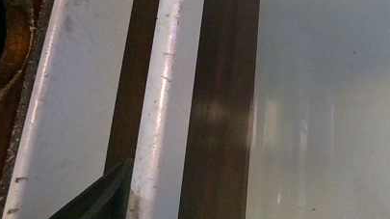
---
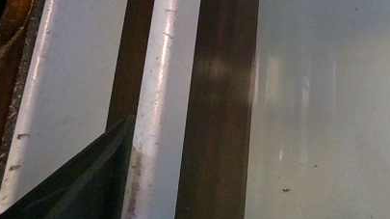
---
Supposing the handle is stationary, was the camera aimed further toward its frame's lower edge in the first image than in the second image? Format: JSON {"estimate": "no"}
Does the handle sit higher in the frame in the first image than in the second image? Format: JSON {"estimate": "no"}
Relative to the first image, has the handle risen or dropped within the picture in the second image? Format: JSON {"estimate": "risen"}
